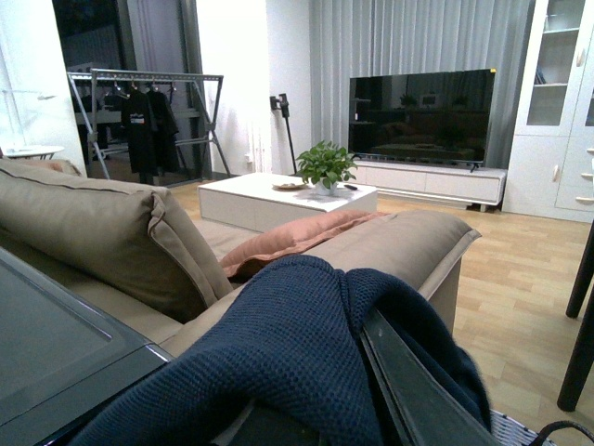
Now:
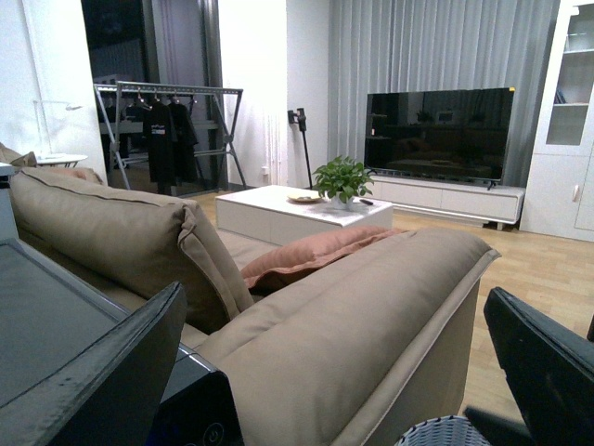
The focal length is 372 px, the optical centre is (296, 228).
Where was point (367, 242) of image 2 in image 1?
[348, 226]
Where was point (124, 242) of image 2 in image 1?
[93, 232]
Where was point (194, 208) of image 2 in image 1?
[164, 195]
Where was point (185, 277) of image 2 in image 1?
[158, 266]
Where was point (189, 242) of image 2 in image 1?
[160, 229]
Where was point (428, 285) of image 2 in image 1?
[407, 267]
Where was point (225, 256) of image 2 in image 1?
[199, 244]
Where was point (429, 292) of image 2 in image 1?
[408, 273]
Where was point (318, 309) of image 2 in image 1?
hidden
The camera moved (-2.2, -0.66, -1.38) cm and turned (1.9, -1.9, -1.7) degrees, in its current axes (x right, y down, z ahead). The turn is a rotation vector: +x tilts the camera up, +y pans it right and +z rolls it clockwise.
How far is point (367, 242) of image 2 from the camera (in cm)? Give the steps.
Same point in image 1: (348, 226)
Lens distortion: small
With the camera's turn undone = (348, 226) rotated by (-1.9, 1.9, 1.7) degrees = (361, 240)
Disparity in x = 361 - 367 = -6 px, too small to triangulate
Estimated depth ≈ 108.3 cm
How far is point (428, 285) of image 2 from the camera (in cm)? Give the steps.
Same point in image 1: (407, 267)
Lens distortion: small
With the camera's turn undone = (407, 267) rotated by (-1.9, 1.9, 1.7) degrees = (420, 284)
Disparity in x = 420 - 428 = -8 px, too small to triangulate
Estimated depth ≈ 72.6 cm
